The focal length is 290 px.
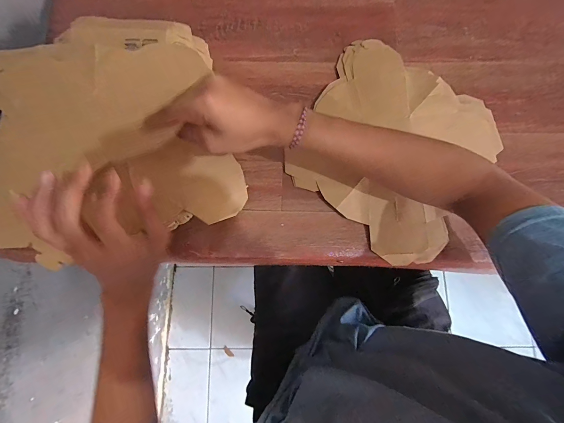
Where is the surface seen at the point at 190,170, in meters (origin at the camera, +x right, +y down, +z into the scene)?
(-0.119, -0.053, 0.377)

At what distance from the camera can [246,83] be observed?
0.492 meters

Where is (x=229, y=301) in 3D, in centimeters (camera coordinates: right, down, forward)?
(-20.6, 35.2, 112.5)

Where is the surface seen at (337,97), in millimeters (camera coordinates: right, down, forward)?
(88, -180, 457)

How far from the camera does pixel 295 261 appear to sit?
42.2cm

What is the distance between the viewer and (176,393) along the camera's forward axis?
3.588 ft

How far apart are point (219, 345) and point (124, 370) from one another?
854 millimetres

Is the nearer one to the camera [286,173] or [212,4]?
[286,173]

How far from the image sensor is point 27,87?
385 mm

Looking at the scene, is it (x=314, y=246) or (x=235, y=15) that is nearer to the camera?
(x=314, y=246)

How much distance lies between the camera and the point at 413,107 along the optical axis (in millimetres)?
438

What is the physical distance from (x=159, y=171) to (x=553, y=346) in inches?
16.81

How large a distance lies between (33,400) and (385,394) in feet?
2.052

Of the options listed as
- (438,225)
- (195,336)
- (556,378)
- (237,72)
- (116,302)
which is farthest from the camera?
(195,336)

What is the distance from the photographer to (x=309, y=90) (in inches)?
18.70

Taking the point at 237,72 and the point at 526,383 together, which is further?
the point at 237,72

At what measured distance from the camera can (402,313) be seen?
48.6cm

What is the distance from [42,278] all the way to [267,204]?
17.44 inches

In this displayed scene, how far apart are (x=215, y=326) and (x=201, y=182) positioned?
0.895 meters

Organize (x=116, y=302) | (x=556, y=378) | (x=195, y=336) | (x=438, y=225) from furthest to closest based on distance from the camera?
(x=195, y=336), (x=438, y=225), (x=116, y=302), (x=556, y=378)

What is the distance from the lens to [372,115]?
1.438 feet

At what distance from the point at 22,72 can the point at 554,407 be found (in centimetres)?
64.1

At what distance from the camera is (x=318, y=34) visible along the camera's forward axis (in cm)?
50.1
